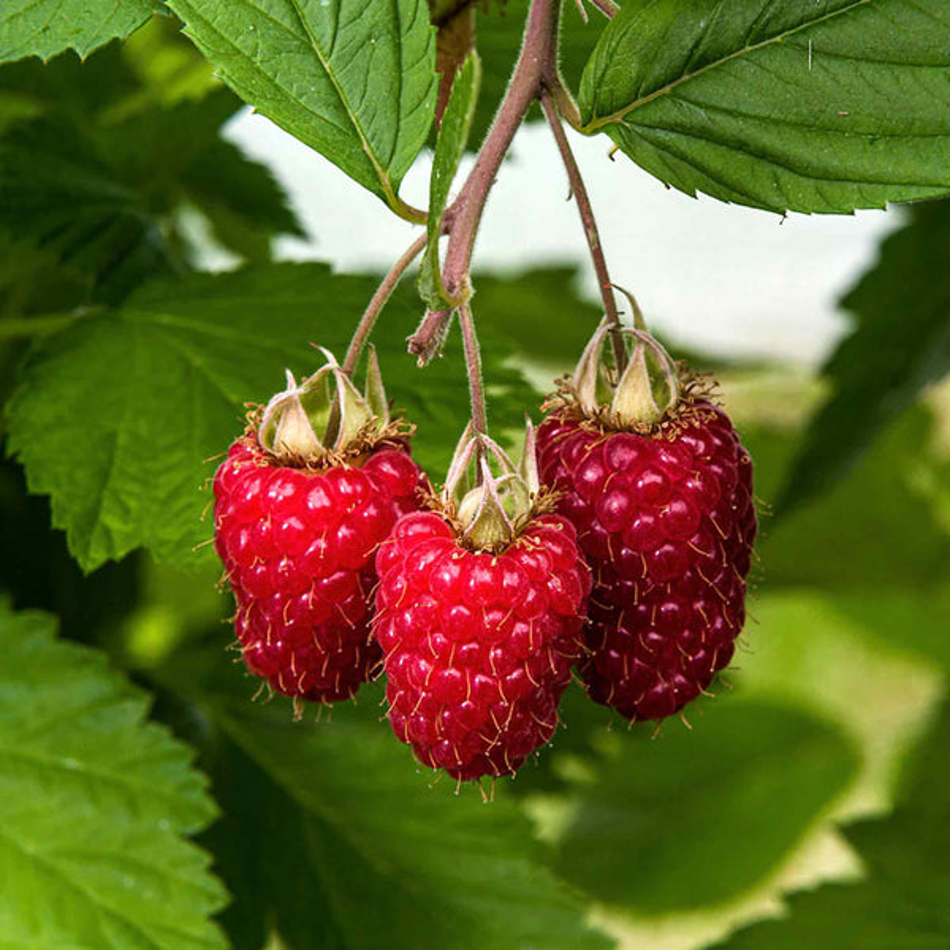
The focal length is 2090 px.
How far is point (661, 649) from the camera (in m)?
0.17
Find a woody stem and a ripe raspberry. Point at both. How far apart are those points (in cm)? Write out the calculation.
Woody stem: at (589, 225), depth ~ 16.3 cm
Ripe raspberry: at (656, 543), depth ~ 17.0 cm
Difference across the image ~ 2.6 cm
Depth difference = 17.0 - 16.3 = 0.7 cm
Distance = sqrt(difference across the image**2 + depth difference**2) = sqrt(2.6**2 + 0.7**2) = 2.7 cm
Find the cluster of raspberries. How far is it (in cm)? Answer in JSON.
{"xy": [494, 605], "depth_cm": 16.6}
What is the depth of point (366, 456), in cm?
17.4
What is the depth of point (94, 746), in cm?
22.6
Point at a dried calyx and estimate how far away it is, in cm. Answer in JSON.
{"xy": [325, 415], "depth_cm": 17.7}
